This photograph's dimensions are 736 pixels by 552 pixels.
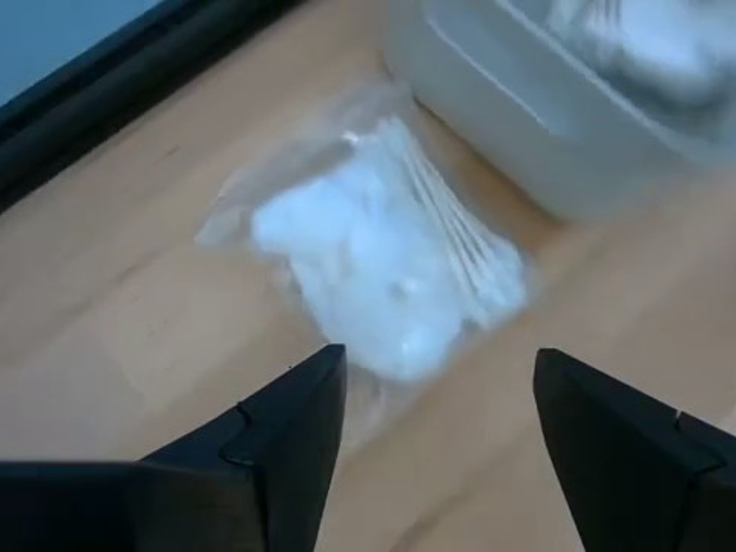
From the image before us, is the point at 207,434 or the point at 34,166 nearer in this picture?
the point at 207,434

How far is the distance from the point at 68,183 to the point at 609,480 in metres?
0.208

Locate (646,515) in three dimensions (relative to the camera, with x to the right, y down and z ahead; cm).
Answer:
(3.8, 3.3, 6.5)

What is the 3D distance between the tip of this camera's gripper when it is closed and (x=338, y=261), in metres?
0.055

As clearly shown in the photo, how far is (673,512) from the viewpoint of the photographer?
0.194 feet

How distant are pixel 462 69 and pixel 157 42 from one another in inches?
4.59

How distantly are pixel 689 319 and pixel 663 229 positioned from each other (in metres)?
0.038

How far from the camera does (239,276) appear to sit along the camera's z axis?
190 millimetres

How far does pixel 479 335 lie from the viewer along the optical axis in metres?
0.186

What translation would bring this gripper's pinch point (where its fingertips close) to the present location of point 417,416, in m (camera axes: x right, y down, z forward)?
(0.002, 0.031, 0.071)

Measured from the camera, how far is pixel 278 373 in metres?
0.183

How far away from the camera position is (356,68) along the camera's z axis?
0.209 metres

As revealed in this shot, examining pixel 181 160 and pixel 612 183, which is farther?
pixel 181 160

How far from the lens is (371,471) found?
17.6cm

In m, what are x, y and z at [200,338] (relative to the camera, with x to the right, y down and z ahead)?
(-0.061, 0.023, 0.185)

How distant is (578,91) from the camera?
0.126 m

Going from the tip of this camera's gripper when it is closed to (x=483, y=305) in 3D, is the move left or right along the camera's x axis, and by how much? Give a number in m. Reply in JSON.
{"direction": "right", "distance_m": 0.024}

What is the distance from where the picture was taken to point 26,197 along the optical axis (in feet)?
0.644

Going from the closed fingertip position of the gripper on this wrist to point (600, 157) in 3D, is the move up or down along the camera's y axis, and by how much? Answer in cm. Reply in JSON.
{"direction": "up", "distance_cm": 5.6}

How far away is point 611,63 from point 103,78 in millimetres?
195

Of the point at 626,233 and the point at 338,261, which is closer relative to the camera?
the point at 338,261

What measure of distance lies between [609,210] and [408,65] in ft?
0.304

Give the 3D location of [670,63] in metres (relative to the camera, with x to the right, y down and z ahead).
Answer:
(0.118, -0.083, 0.186)

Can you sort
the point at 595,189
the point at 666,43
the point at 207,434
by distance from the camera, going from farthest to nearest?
the point at 666,43, the point at 595,189, the point at 207,434

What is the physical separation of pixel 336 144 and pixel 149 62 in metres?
0.075

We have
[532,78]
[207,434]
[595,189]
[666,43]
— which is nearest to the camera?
[207,434]

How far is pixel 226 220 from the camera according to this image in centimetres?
19.5
